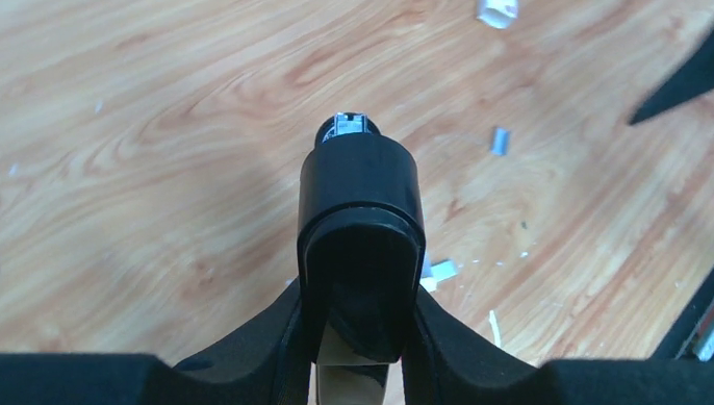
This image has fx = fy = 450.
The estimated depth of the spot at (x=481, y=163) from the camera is 0.38 metres.
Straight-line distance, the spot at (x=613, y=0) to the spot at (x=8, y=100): 0.58 metres.
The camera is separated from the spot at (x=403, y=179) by 0.10 metres.
